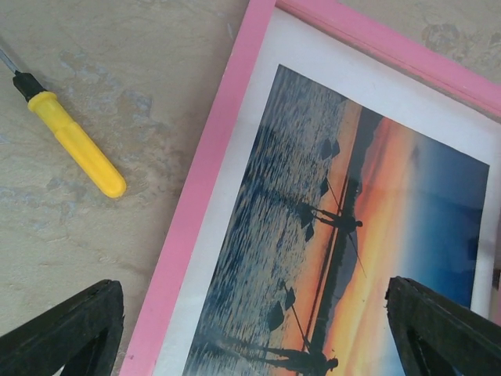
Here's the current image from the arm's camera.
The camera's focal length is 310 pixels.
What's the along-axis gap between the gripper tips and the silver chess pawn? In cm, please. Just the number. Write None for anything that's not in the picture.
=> None
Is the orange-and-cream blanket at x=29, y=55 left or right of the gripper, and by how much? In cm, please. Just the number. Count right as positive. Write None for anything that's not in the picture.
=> None
Point to a yellow-handled screwdriver. Write None for anything that's not in the picture.
=> x=78, y=145
